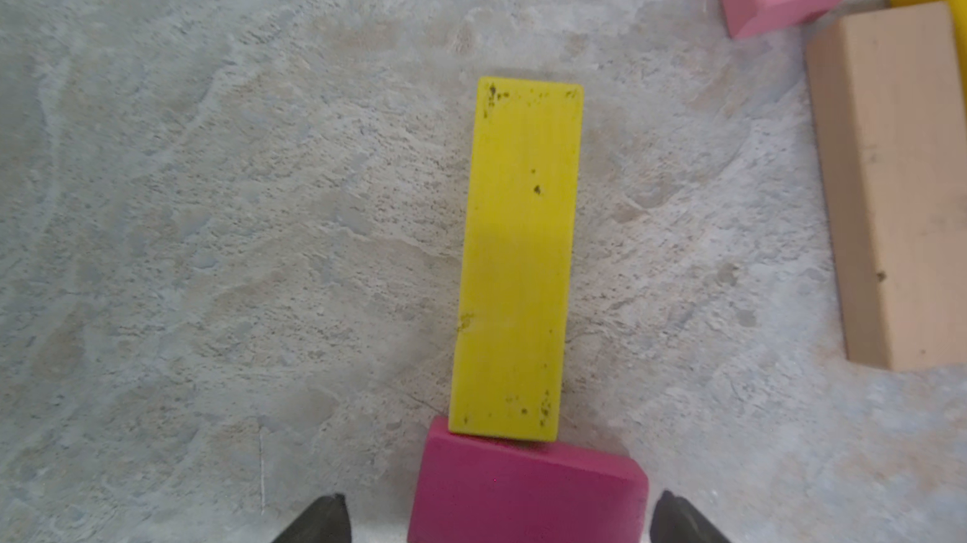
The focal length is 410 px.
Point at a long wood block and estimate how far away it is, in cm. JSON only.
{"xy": [885, 83], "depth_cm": 10.7}
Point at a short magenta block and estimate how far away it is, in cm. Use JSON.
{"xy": [533, 507], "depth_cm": 10.0}
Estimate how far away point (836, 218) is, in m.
0.115
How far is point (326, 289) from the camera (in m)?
0.118
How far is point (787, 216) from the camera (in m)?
0.117
